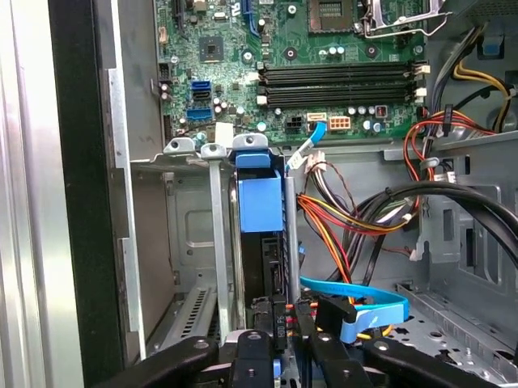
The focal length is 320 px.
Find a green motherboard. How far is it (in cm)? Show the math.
Pixel: (232, 48)
Edges: (159, 72), (410, 72)
Size in the image = 410 - 159 = 251 px
Physical size ≈ 22.4 cm
Depth = focal length · physical size / size in the image = 320 · 22.4 / 251 = 28.6 cm
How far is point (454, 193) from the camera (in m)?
0.223
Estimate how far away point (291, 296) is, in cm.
16.8
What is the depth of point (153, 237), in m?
0.252
